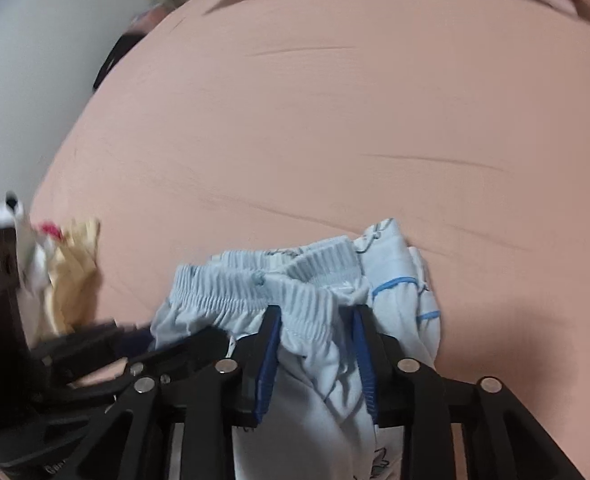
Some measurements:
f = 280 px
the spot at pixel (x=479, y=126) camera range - 14.6cm
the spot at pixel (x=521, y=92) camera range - 14.0cm
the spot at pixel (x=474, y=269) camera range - 12.1cm
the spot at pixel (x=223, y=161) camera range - 22.5cm
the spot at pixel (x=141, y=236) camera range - 23.6cm
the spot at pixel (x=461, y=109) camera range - 15.6cm
